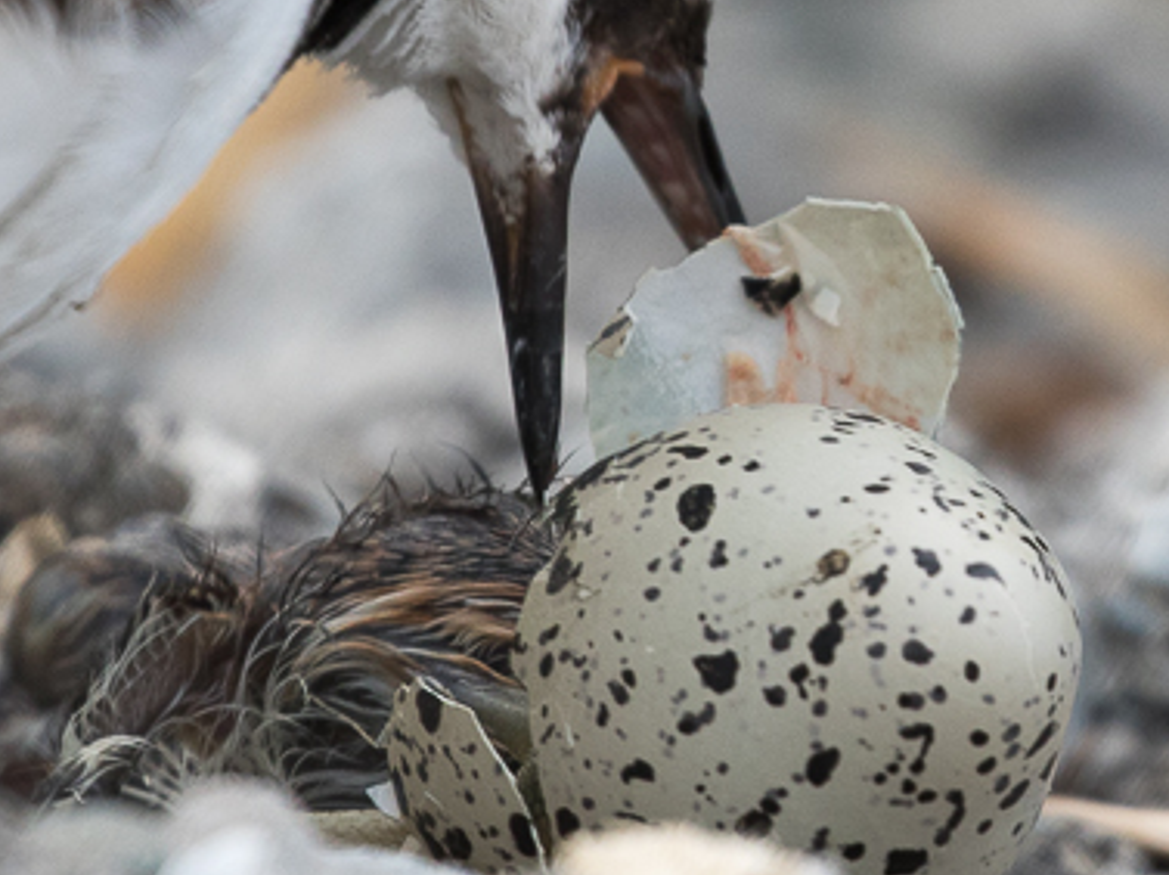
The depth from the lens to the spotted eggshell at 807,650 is 17.1 cm.
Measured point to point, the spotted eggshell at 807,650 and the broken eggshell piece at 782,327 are 3.1 cm apart.
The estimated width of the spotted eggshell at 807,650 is 2.4 cm.
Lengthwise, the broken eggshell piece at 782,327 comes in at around 1.9 cm.
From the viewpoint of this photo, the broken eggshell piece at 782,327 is 19.8 cm away.
